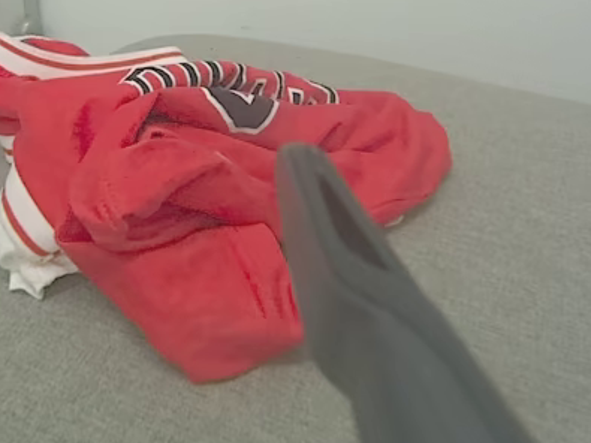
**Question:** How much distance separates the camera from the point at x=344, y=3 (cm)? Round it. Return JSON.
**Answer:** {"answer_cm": 74}

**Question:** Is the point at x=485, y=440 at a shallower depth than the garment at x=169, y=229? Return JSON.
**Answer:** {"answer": true}

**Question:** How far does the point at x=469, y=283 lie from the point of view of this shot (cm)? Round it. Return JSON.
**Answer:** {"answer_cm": 34}

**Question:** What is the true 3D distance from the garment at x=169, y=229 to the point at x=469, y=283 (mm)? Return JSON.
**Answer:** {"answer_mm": 134}

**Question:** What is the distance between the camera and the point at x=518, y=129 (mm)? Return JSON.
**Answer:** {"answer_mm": 471}

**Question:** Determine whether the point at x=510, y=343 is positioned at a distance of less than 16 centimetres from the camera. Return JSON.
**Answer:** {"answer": false}

